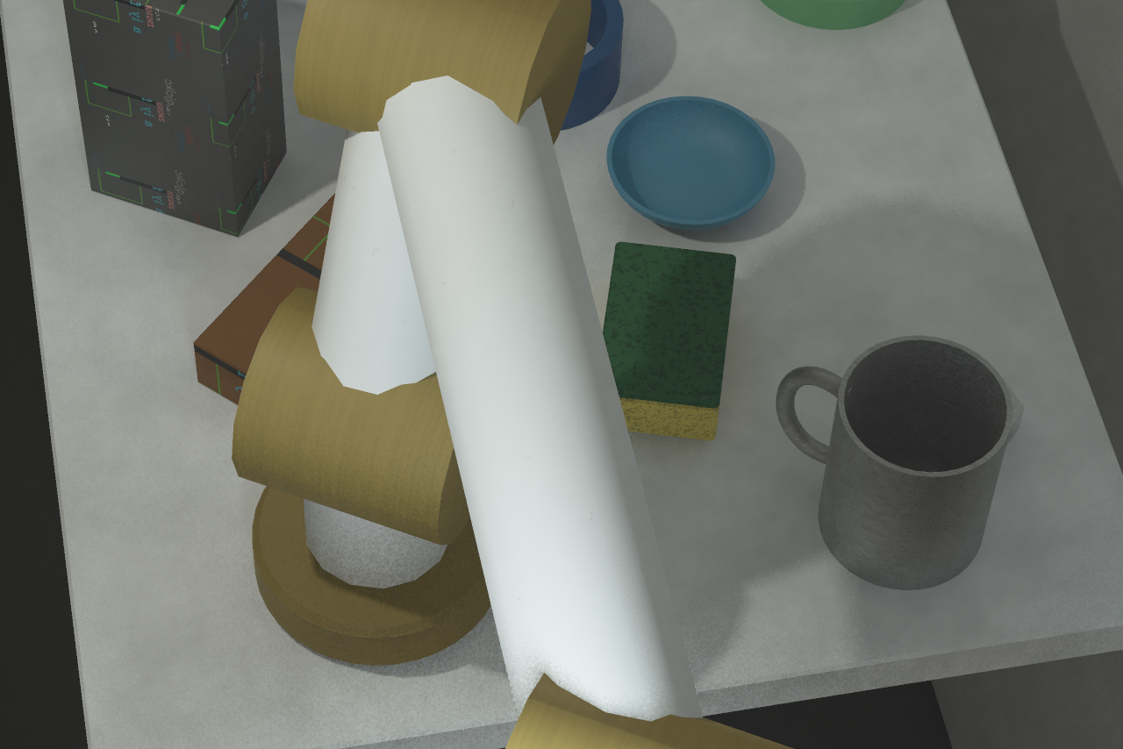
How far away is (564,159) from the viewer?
178.2 centimetres

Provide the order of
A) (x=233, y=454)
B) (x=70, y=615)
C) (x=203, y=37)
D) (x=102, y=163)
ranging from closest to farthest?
(x=233, y=454) < (x=203, y=37) < (x=102, y=163) < (x=70, y=615)

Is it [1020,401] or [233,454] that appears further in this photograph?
[1020,401]

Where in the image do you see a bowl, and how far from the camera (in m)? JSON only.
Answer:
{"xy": [690, 162], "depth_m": 1.778}

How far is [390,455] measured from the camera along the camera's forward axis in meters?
1.452

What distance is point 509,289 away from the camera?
1324 millimetres

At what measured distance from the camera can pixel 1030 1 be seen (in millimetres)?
2046

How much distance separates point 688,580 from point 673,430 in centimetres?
9.3

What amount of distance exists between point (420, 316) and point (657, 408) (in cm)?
24.2

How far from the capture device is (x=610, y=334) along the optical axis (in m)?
1.659

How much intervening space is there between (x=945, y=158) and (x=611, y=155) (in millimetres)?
201

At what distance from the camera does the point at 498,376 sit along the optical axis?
1.311 metres

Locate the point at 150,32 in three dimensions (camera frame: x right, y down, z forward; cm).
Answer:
(-22.0, -18.3, 162.3)

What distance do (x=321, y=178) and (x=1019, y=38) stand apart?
1.853 ft

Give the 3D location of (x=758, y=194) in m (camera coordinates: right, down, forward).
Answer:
(0.113, -0.103, 1.738)

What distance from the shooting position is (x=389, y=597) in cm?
155.6

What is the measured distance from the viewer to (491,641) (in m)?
1.583

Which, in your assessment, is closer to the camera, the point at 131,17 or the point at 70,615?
the point at 131,17
